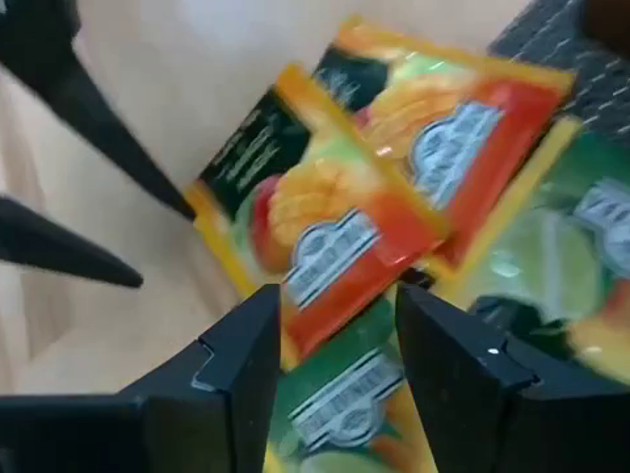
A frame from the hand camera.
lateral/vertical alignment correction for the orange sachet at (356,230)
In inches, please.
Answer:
Right: 0.2 in, then up: 0.5 in
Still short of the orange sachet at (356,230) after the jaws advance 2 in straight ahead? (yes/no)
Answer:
No
